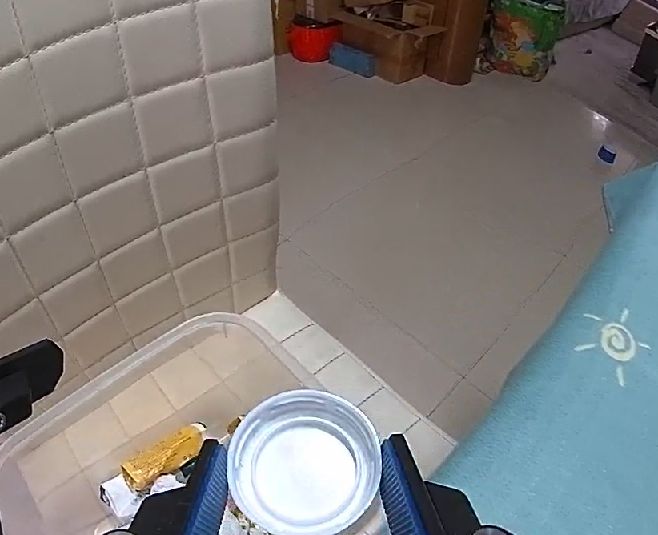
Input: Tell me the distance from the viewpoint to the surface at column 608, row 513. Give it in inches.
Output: roughly 6.5 in
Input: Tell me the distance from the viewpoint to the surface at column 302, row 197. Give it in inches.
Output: roughly 57.7 in
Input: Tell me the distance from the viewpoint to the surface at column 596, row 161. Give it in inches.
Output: roughly 71.0 in
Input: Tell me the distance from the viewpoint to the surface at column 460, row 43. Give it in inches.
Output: roughly 76.6 in
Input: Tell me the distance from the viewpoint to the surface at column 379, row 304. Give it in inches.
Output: roughly 47.9 in
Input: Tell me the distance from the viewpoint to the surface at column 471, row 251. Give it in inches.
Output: roughly 53.8 in
